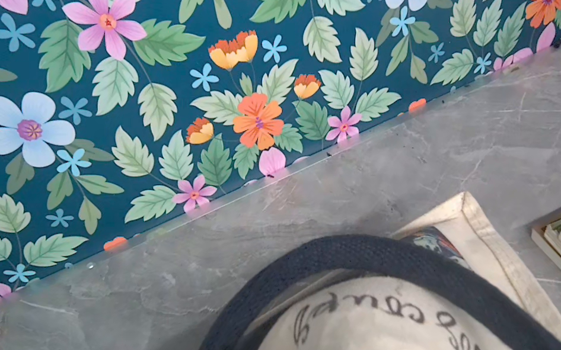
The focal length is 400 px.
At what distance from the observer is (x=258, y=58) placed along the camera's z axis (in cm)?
51.3

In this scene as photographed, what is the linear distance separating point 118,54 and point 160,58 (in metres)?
0.044

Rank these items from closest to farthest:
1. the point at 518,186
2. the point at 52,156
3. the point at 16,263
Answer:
the point at 518,186 → the point at 52,156 → the point at 16,263

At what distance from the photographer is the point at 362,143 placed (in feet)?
1.967

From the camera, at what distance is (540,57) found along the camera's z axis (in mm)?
629

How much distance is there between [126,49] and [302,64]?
210 mm

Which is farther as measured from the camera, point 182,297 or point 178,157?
point 178,157

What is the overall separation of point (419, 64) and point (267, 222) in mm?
315

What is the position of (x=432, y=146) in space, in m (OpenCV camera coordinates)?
(0.218, -0.037, 0.553)

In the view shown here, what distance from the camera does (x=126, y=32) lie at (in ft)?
1.509

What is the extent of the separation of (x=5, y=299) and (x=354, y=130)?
1.766 ft

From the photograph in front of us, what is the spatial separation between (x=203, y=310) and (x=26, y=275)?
28.6 cm

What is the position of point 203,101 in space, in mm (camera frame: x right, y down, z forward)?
(-96, -86, 523)

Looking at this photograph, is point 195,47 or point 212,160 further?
point 212,160

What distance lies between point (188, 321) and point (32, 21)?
0.336 metres

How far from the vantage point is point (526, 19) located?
1.977ft

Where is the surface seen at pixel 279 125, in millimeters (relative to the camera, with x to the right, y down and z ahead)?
(0, -64, 573)

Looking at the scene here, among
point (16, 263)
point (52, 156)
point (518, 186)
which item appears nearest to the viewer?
point (518, 186)

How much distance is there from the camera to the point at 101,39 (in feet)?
1.499

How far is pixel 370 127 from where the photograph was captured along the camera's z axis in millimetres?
622

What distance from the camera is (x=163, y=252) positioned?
0.549 m

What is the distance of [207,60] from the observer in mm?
498
